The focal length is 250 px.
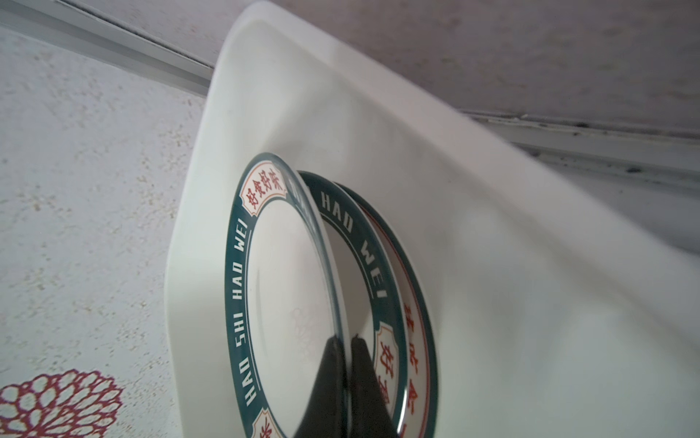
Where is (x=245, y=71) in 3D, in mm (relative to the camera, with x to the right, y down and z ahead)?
(-63, -83, 152)

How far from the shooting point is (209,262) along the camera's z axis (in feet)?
0.771

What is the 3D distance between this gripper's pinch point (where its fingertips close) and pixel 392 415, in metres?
0.029

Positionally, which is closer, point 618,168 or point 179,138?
point 618,168

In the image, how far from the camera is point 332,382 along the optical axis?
0.071m

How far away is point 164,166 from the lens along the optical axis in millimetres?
323

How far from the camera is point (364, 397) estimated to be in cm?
6.6

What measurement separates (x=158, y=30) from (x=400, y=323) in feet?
0.982

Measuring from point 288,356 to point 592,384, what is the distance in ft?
0.487

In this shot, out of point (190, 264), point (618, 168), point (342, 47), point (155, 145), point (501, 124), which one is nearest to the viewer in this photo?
point (342, 47)

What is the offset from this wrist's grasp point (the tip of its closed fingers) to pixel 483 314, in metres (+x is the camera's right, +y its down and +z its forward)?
(0.060, -0.009, 0.014)

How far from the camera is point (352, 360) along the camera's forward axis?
0.083 m

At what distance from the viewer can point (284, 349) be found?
6.45 inches

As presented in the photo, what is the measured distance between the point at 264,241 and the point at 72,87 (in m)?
0.273

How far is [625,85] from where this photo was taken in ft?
0.298

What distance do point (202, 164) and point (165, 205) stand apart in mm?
212

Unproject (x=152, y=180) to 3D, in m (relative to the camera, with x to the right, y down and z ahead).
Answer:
(-0.254, -0.041, 0.320)

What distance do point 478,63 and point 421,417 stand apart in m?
0.138

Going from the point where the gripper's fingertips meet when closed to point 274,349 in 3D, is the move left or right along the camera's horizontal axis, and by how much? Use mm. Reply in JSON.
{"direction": "left", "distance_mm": 51}

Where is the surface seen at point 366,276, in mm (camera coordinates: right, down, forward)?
(9, 25, 108)

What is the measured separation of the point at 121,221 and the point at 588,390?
17.24 inches

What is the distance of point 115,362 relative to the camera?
1.181ft

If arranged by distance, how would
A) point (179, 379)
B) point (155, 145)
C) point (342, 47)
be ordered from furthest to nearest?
point (155, 145)
point (179, 379)
point (342, 47)

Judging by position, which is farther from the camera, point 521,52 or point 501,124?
point 501,124

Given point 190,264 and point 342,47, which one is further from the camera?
point 190,264

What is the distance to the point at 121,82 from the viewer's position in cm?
27.3

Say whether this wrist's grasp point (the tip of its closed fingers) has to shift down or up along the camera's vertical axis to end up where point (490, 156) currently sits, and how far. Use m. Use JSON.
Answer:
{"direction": "up", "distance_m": 0.061}
